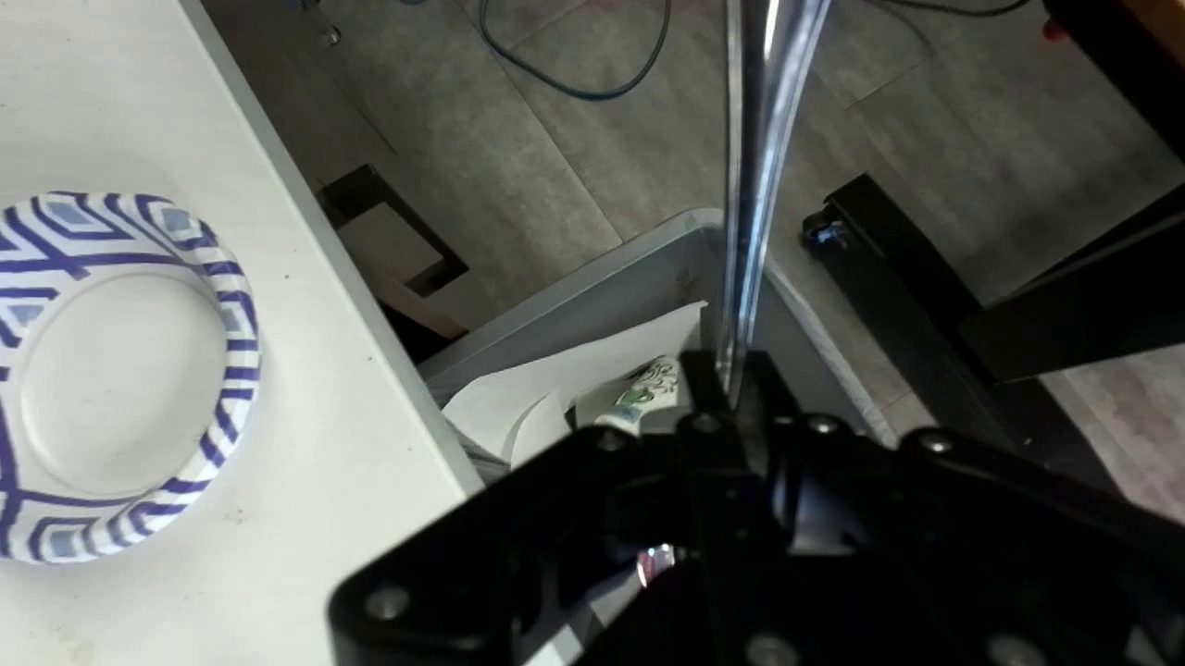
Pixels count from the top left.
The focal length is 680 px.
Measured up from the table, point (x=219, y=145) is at 0.0 centimetres.
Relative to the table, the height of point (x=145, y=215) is 3.7 centimetres.
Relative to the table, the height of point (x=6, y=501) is 2.6 centimetres.
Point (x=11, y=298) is 1.6 centimetres above the table.
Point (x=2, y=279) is 2.3 centimetres above the table.
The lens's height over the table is 28.3 centimetres.
